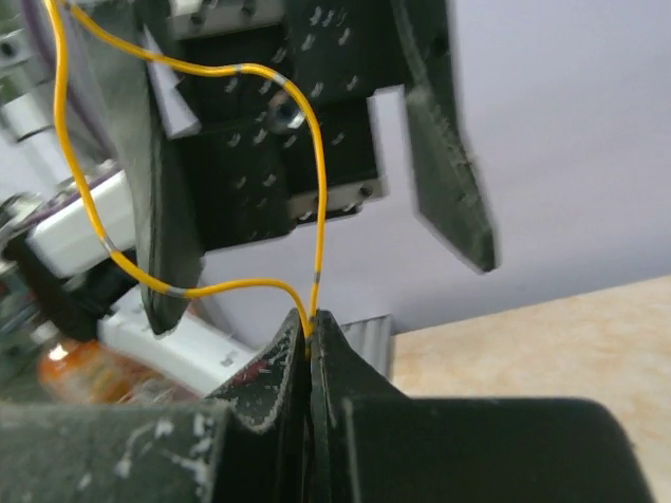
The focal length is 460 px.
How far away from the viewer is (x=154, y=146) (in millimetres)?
141

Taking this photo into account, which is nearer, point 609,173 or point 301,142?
point 301,142

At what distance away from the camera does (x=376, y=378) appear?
0.09 meters

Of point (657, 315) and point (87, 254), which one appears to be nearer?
point (87, 254)

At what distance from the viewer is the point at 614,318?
1.880ft

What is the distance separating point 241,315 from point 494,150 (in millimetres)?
495

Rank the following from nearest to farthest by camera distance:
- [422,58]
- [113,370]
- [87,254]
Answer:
[422,58] < [87,254] < [113,370]

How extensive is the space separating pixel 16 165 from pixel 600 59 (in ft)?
10.38

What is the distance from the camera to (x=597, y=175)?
60.0 centimetres

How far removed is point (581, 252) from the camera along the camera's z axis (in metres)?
0.65

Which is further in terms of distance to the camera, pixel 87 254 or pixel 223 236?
pixel 87 254

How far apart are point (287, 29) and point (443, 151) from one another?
0.08m

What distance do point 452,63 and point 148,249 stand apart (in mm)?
113

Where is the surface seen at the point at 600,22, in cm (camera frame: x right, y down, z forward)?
(30.1, -26.0, 52.1)

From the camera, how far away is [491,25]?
21.20 inches

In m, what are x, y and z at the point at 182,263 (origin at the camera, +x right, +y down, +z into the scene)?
(-0.049, 0.004, 0.144)

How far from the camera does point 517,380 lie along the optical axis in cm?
54.7

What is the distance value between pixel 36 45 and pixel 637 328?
2.800ft

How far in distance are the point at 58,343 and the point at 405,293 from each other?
57.5 centimetres

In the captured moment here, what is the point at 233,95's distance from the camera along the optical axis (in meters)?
0.19

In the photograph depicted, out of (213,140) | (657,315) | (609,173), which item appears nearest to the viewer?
(213,140)

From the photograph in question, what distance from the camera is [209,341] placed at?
0.46 m

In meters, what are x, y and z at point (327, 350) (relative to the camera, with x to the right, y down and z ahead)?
(-0.002, 0.023, 0.104)
